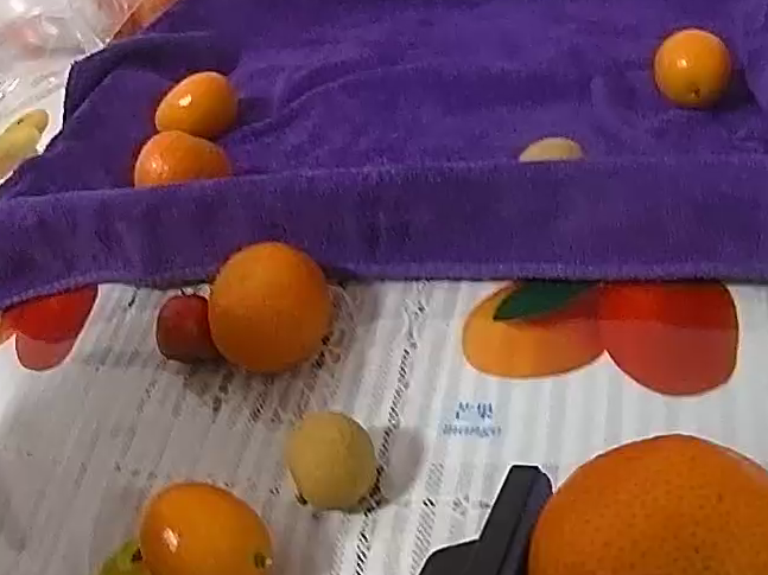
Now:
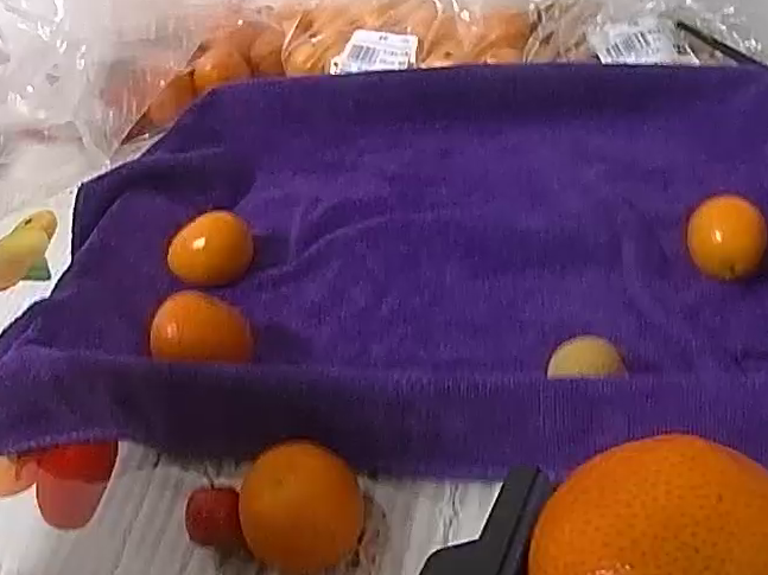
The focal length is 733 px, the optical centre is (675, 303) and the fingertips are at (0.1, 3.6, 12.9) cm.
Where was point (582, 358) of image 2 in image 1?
[547, 151]
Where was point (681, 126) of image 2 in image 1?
out of view
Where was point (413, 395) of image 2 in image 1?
[382, 187]
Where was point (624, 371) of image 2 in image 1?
[588, 159]
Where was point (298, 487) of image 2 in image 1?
[265, 280]
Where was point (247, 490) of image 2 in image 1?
[216, 292]
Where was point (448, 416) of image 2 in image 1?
[415, 208]
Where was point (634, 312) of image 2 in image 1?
[603, 134]
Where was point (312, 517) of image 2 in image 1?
[279, 311]
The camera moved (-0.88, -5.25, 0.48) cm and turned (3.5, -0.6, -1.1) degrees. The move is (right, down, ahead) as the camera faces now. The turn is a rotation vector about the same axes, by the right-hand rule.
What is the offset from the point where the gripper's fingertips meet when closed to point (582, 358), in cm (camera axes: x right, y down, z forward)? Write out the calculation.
Match in image 1: (547, 151)
Lens distortion: small
Corrected for the turn = (547, 151) rotated by (-3.5, 0.6, 1.1) degrees = (559, 195)
Shift in y = 195 - 358 = -163 px
Pixels from centre = 195 - 303 = -108 px
Depth = (focal length · move down - pixels from centre · move ahead) / shift = (733 · (-5.25) - (-108) · 0.48) / (-163) = (-3848.25 - (-51.84)) / (-163) = -3796.41 / (-163) = 23.3 cm
Right of the camera = (x - centre x) · depth / focal length = (582 - 675) · 23.3 / 733 = -3.0 cm
Down from the camera = (y - centre y) · depth / focal length = (358 - 303) · 23.3 / 733 = 1.7 cm
Offset = (right, down, depth) - fingertips = (-3.0, 1.7, 23.3) - (0.1, 3.6, 12.9) = (-3.1, -1.9, 10.4) cm
Between the fingers? no
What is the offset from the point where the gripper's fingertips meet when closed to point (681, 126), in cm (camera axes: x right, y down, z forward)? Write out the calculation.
Match in image 1: out of view, so can't triangulate
Depth by eye ≈ 36.2 cm
Right of the camera ≈ 0.3 cm
Down from the camera ≈ -9.0 cm
Offset = (right, down, depth) - fingertips = (0.3, -9.0, 36.2) - (0.1, 3.6, 12.9) = (0.2, -12.6, 23.3) cm
Between the fingers? no
